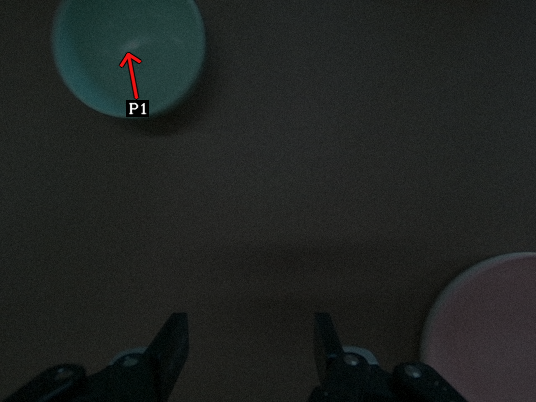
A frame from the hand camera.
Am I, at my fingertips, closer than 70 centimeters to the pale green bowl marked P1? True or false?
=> true
